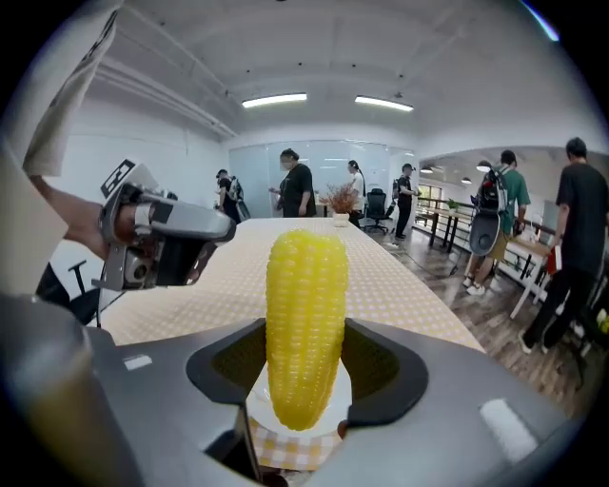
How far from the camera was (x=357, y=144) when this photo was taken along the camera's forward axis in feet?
10.098

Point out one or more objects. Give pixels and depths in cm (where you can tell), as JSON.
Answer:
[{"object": "small white plate", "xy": [259, 402]}, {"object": "yellow corn cob", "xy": [305, 328], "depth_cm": 8.7}]

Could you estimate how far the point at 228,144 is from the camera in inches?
120.41

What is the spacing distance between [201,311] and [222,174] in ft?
9.628

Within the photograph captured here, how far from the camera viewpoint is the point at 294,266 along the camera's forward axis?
0.283 feet

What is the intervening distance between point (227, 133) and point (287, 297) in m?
4.244

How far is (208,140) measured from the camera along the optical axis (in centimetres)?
255.0

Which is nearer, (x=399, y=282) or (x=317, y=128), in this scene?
(x=399, y=282)

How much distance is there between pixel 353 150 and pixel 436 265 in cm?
314.5

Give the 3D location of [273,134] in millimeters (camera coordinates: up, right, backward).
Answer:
(2767, -775, -3024)

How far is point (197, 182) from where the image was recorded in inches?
96.31

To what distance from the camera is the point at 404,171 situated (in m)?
2.446

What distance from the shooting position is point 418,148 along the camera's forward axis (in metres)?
3.012

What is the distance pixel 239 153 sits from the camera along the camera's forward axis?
124.80 inches

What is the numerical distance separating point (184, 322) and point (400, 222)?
3537mm

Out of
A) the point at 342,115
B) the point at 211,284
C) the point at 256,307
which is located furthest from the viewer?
the point at 342,115

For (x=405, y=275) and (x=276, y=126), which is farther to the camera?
(x=276, y=126)

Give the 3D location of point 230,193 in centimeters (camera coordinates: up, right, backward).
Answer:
(94.2, -134.0, -235.9)
